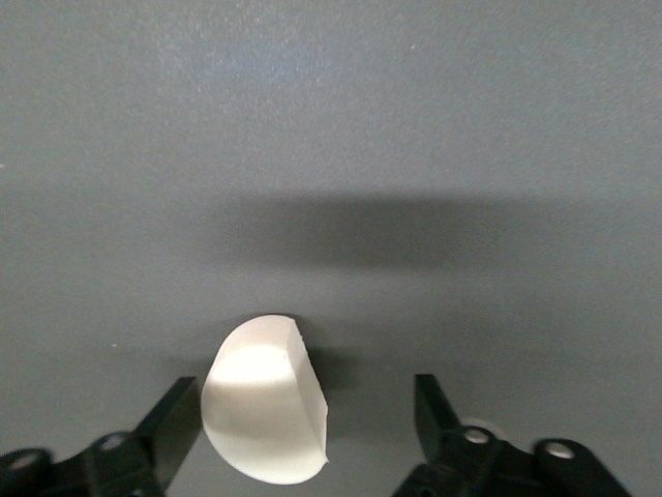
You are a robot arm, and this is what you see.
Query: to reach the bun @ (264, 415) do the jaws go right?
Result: nope
